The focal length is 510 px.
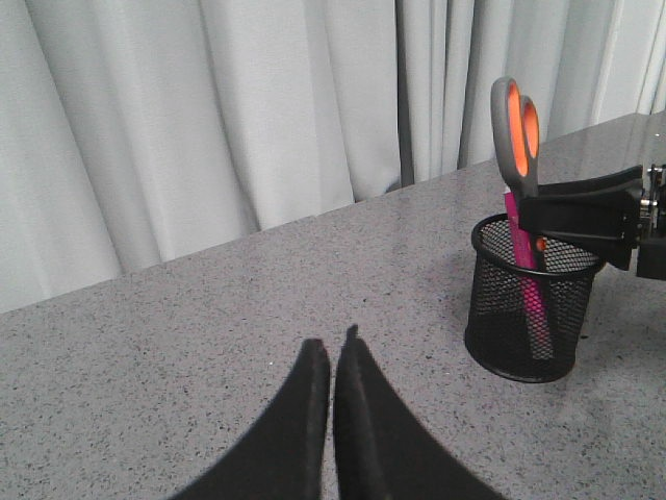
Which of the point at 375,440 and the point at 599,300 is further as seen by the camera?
the point at 599,300

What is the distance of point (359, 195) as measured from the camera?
2.274ft

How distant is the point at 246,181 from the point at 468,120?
346 millimetres

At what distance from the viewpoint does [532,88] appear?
75.6 cm

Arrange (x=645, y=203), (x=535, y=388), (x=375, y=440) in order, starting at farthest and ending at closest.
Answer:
1. (x=535, y=388)
2. (x=645, y=203)
3. (x=375, y=440)

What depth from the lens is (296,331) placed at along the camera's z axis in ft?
1.406

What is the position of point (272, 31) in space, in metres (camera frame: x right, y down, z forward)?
(-0.059, -0.188, 0.492)

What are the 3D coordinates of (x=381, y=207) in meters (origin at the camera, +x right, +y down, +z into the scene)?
(0.058, -0.026, 0.627)

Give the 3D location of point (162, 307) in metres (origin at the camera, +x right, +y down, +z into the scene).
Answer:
(-0.153, 0.071, 0.463)

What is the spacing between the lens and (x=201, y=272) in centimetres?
51.2

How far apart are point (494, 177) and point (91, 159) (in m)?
0.488

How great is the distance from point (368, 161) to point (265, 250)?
0.685ft

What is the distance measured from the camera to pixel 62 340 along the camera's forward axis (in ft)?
1.402

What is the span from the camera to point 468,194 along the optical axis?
64.9cm

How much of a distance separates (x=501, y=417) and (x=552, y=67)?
57.4cm

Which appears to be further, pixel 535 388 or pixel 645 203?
pixel 535 388

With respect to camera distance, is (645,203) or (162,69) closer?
(645,203)

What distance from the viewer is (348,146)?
2.125 feet

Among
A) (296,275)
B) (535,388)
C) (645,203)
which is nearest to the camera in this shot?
(645,203)

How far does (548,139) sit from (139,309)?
2.237ft

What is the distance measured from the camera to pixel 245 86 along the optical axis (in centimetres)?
51.3

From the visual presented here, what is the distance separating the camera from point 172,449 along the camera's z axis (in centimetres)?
33.2

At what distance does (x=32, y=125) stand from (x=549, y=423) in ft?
1.425
